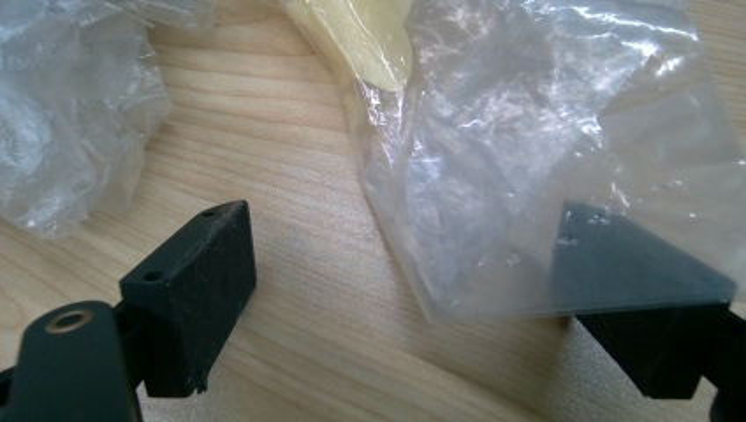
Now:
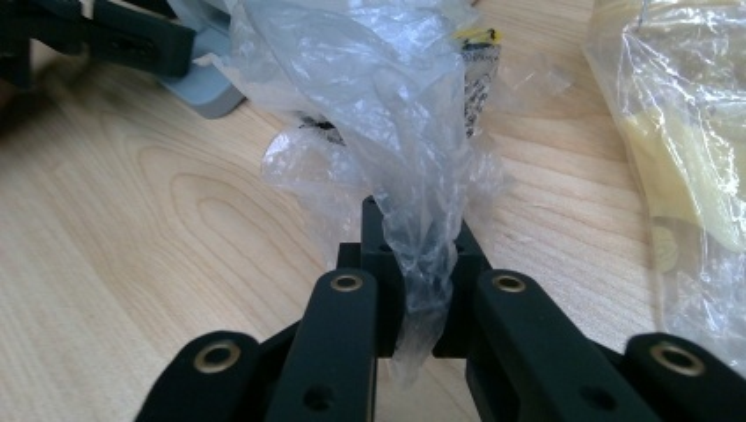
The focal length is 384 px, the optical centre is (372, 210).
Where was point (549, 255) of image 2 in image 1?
[219, 157]
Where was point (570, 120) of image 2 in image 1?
[254, 23]
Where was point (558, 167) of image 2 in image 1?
[237, 71]
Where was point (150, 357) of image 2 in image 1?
out of view
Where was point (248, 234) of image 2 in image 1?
out of view
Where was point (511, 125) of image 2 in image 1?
[193, 36]
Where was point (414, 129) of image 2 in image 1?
out of view
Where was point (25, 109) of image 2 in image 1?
out of view
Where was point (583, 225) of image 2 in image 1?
[255, 122]
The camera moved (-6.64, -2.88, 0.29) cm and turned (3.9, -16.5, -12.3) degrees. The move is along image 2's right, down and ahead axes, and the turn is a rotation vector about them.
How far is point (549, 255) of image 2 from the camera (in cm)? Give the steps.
In image 1: (219, 157)
Lens distortion: small
Without the rotation = (219, 157) rotated by (-3.9, 16.5, 12.3) degrees = (348, 168)
Shift in x = 348 - 549 = -201 px
Pixels from centre = 348 - 372 = -24 px
Depth = (focal length × move right - pixels from centre × move ahead) / shift = (384 × (-6.64) - (-24) × 0.29) / (-201) = (-2549.76 - (-6.96)) / (-201) = -2542.8 / (-201) = 12.7 cm
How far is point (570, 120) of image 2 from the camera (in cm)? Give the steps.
In image 1: (254, 23)
Lens distortion: small
Without the rotation = (254, 23) rotated by (-3.9, 16.5, 12.3) degrees = (406, 51)
Shift in x = 406 - 570 = -164 px
Pixels from centre = 406 - 372 = 34 px
Depth = (focal length × move right - pixels from centre × move ahead) / shift = (384 × (-6.64) - 34 × 0.29) / (-164) = (-2549.76 - 9.86) / (-164) = -2559.62 / (-164) = 15.6 cm
